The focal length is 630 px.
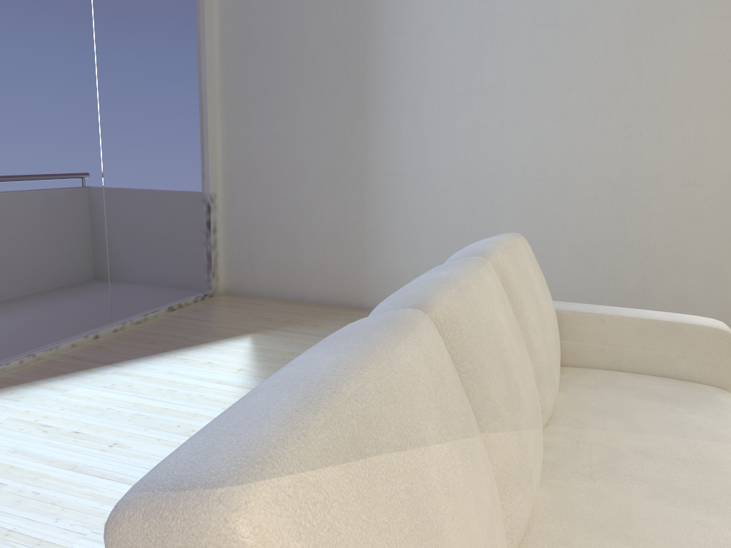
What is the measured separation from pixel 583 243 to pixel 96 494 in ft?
9.87

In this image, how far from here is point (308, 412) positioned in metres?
0.64

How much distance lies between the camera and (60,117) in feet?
10.9

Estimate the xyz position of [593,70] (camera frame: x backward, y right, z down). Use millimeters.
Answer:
(-3695, 1331, -1185)

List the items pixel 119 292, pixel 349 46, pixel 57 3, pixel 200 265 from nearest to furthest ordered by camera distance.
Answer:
pixel 57 3 → pixel 119 292 → pixel 349 46 → pixel 200 265

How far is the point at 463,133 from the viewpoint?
4.02 metres

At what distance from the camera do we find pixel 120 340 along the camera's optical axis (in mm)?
3656

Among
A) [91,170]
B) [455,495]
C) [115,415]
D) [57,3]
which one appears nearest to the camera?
[455,495]

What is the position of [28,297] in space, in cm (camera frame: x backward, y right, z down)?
(-324, -173, 12)

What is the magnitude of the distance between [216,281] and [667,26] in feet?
11.1

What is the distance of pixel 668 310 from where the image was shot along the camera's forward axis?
3.78 metres

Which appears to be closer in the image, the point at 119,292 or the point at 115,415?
the point at 115,415

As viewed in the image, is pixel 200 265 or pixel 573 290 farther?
pixel 200 265

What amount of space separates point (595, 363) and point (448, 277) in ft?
3.88

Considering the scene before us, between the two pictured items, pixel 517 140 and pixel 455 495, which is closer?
pixel 455 495

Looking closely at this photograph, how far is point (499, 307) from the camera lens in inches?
54.4

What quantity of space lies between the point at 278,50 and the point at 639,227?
263 cm

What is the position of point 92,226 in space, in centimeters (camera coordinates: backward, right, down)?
(-361, -156, -27)

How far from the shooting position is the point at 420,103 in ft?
13.4

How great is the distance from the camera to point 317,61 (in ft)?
14.0

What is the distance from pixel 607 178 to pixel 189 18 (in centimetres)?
291

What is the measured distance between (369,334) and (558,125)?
3307mm

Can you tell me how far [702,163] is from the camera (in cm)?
358
